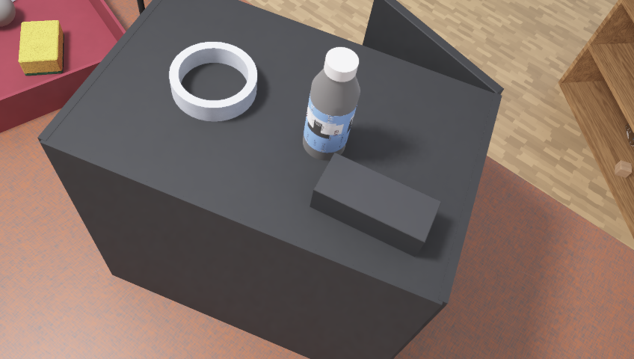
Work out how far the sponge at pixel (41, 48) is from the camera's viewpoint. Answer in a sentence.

Along the camera's viewing axis, the sponge at pixel (41, 48) is 104.3 cm out.

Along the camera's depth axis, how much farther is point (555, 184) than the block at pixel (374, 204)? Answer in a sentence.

The depth gap between the block at pixel (374, 204) and the farther point (555, 184) is 129.1 cm.

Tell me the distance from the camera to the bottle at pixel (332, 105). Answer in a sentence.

Along the camera's viewing axis, the bottle at pixel (332, 105) is 51.4 cm out.

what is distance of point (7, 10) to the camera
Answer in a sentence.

The scene depth at point (7, 10) is 107.6 cm.

